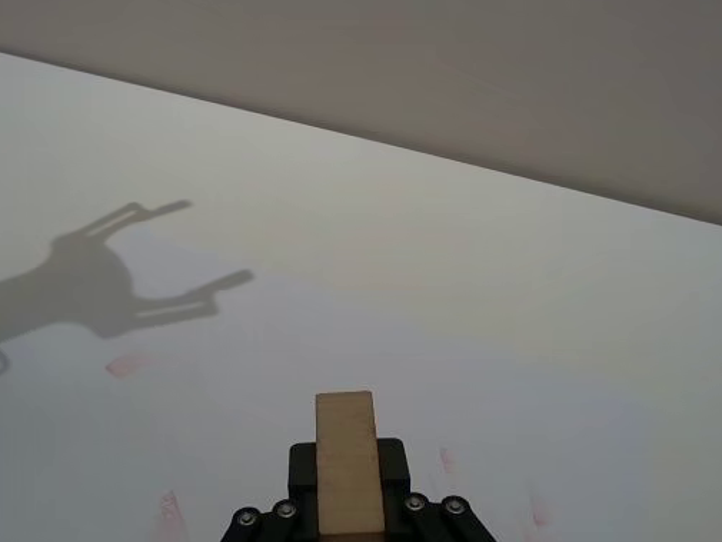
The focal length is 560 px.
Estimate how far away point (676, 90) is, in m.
0.332
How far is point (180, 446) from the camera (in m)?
0.231
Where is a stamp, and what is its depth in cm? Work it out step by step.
Pixel: (348, 432)
Edge pixels: (317, 482), (383, 480)
Apparent span = √((383 - 317)² + (482 - 480)²) = 66 px
True span ≈ 1.8 cm
Depth = focal length · true span / apparent span = 560 · 1.8 / 66 = 15.3 cm
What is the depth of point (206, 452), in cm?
22.9
